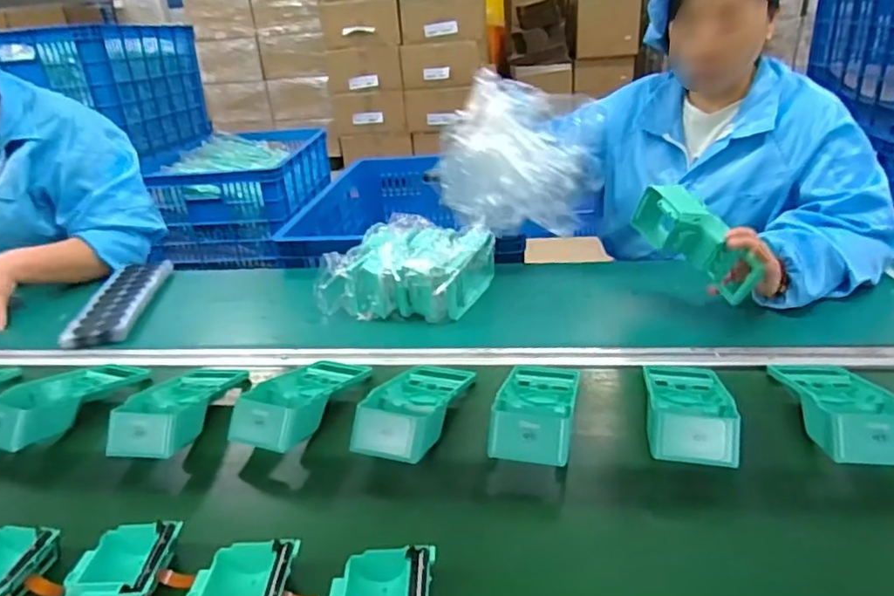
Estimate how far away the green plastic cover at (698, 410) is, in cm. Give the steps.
Edges: (691, 366), (691, 464)
Actual size ≈ 10.4 cm
Size in the image = 464 − 366 = 98 px
Focal length ≈ 600 px
Distance from the camera = focal length × actual size ÷ size in the image = 600 × 10.4 ÷ 98 = 63.7 cm
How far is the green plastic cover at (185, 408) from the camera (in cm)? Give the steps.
Edges: (105, 449), (248, 378)
Actual size ≈ 18.7 cm
Size in the image = √((248 − 105)² + (449 − 378)²) = 160 px
Distance from the camera = focal length × actual size ÷ size in the image = 600 × 18.7 ÷ 160 = 70.1 cm
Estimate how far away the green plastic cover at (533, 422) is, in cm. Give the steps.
Edges: (540, 367), (527, 463)
Actual size ≈ 10.7 cm
Size in the image = √((540 − 527)² + (463 − 367)²) = 97 px
Distance from the camera = focal length × actual size ÷ size in the image = 600 × 10.7 ÷ 97 = 66.2 cm
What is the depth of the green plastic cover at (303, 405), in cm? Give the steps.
Edges: (236, 442), (364, 365)
Actual size ≈ 17.5 cm
Size in the image = √((364 − 236)² + (442 − 365)²) = 149 px
Distance from the camera = focal length × actual size ÷ size in the image = 600 × 17.5 ÷ 149 = 70.5 cm
